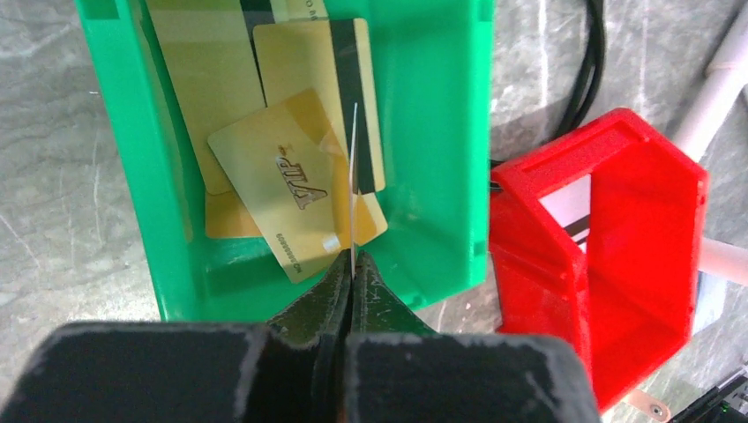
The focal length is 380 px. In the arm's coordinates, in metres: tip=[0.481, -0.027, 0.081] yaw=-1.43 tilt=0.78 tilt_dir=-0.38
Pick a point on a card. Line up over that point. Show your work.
Card: pixel (279, 152)
Where the gripper would land: (317, 227)
Error right in the image: about -0.019 m
Error up in the image: about 0.038 m
Image right, in the arm's axes = (cos(yaw), sin(yaw)) = (cos(-1.43), sin(-1.43)) = (0.140, -0.990)
Image up, in the arm's axes = (-sin(yaw), cos(yaw)) = (0.990, 0.140)
Move = error right * image right + error up * image up = -0.019 * (0.140, -0.990) + 0.038 * (0.990, 0.140) = (0.035, 0.024) m
Target = tip + move = (0.481, -0.027) + (0.035, 0.024) = (0.516, -0.003) m
Distance to move = sqrt(0.035^2 + 0.024^2) = 0.042 m
Lined up before moving (within 0.02 m)? 0.042 >= 0.02, so no
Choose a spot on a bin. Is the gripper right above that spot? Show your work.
Bin: pixel (219, 278)
Where the gripper would land: (317, 227)
Error right in the image: about -0.048 m
Error up in the image: about -0.023 m
Image right, in the arm's axes = (cos(yaw), sin(yaw)) = (cos(-1.43), sin(-1.43)) = (0.140, -0.990)
Image up, in the arm's axes = (-sin(yaw), cos(yaw)) = (0.990, 0.140)
Move = error right * image right + error up * image up = -0.048 * (0.140, -0.990) + (-0.023) * (0.990, 0.140) = (-0.029, 0.044) m
Target = tip + move = (0.481, -0.027) + (-0.029, 0.044) = (0.452, 0.017) m
Distance to move = sqrt((-0.029)^2 + 0.044^2) = 0.053 m
Lined up (within 0.02 m)? 0.053 >= 0.02, so no
